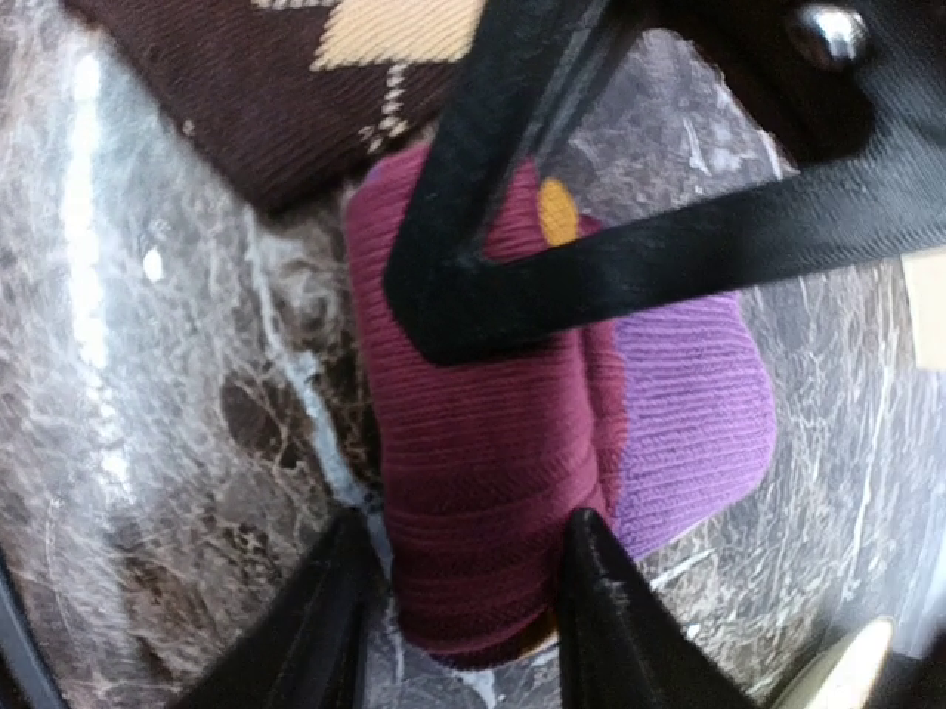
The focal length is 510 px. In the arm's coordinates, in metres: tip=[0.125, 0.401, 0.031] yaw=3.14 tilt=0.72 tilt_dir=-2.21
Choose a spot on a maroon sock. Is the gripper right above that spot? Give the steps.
Maroon sock: at (488, 473)
Spot straight below the gripper: (464, 536)
Gap right in the picture ≈ 0.000 m
Gap up in the picture ≈ 0.013 m
Picture right, in the arm's axes = (cos(yaw), sin(yaw)) = (cos(3.14), sin(3.14)) = (-1.000, 0.002)
Picture up, in the arm's axes = (-sin(yaw), cos(yaw)) = (-0.002, -1.000)
Move = gap right × picture right + gap up × picture up = 0.000 × (-1.000, 0.002) + 0.013 × (-0.002, -1.000) = (0.000, -0.013) m
New position = tip + move = (0.125, 0.401) + (0.000, -0.013) = (0.125, 0.388) m
Distance to move = √(0.000² + (-0.013)²) = 0.013 m
Lined up (within 0.02 m)? 0.013 < 0.02, so yes
